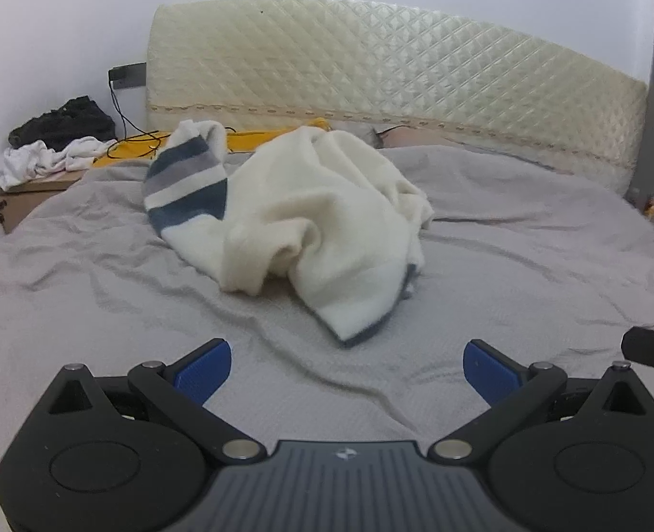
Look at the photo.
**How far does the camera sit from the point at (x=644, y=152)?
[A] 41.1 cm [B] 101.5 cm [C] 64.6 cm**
B

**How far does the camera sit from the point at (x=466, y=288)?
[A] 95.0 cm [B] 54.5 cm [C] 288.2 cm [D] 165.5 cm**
B

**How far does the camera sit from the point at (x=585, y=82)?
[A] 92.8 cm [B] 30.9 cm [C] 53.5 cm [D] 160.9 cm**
A

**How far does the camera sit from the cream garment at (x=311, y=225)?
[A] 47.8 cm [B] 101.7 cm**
A

